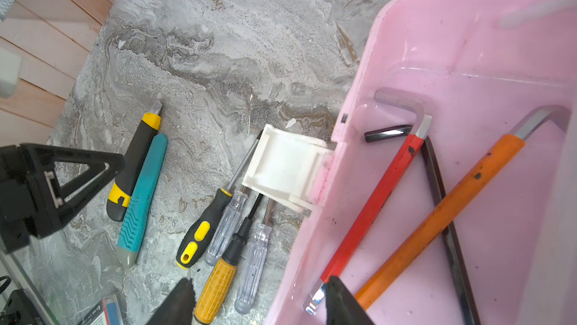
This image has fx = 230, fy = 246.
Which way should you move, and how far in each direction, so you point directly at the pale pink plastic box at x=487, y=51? 16.7 centimetres to the right, 7.6 centimetres up.
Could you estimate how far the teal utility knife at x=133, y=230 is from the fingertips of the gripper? 24.3 centimetres.
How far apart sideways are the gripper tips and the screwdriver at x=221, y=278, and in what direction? 2.9 centimetres to the left.
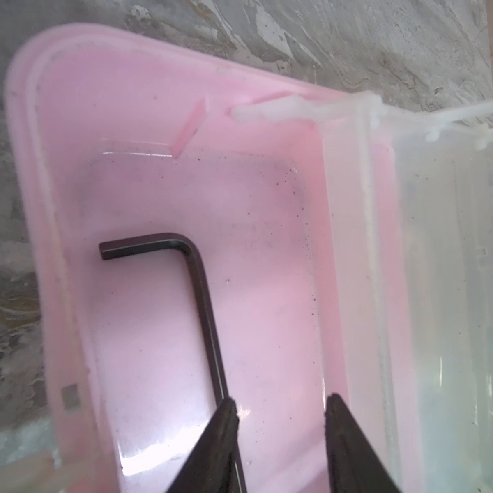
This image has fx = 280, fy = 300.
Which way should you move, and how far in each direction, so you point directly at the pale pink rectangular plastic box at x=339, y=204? 2.5 centimetres to the right, 5.5 centimetres up.
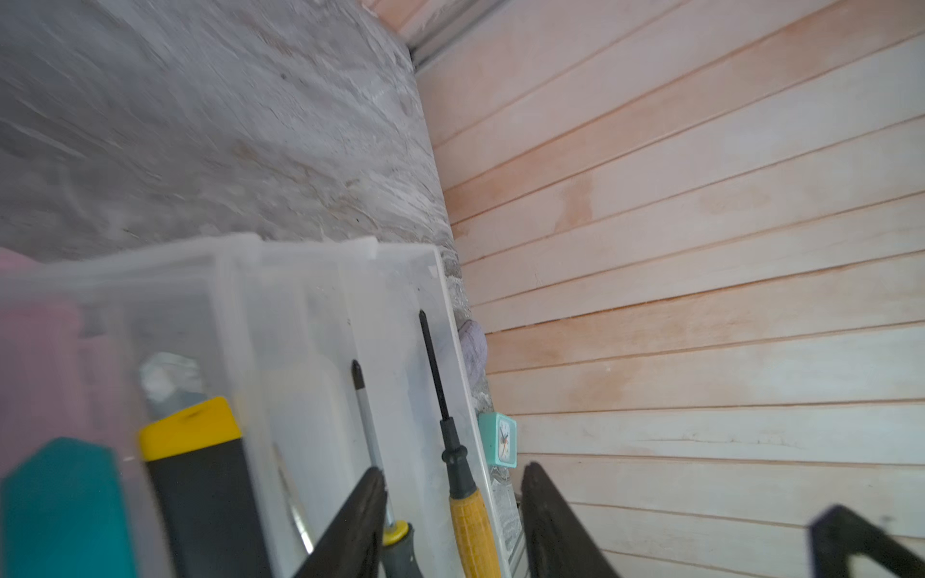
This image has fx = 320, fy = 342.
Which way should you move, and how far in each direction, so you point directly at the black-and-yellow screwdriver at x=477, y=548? 1.6 centimetres to the right, 12.2 centimetres down.
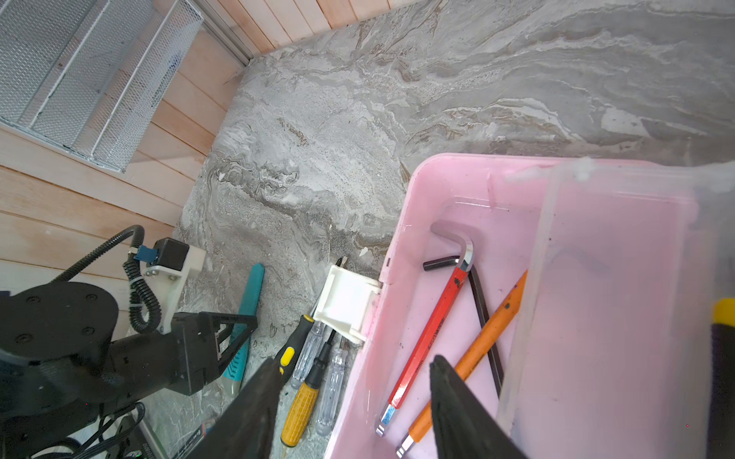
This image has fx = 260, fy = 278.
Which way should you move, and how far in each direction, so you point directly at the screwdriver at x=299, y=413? 4.8 centimetres to the left, 18.7 centimetres down.
